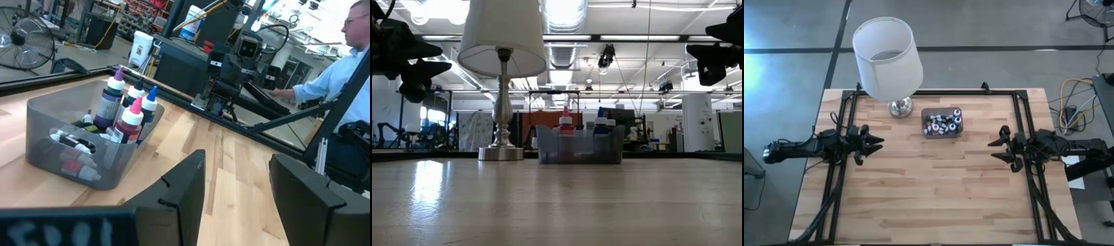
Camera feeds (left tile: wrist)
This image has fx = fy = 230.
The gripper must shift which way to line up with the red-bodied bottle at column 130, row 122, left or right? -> left
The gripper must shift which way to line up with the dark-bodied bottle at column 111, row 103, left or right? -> left
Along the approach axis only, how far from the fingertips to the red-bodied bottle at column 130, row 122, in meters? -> About 0.175 m.
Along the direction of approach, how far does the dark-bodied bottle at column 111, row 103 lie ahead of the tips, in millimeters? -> Around 226 mm forward.
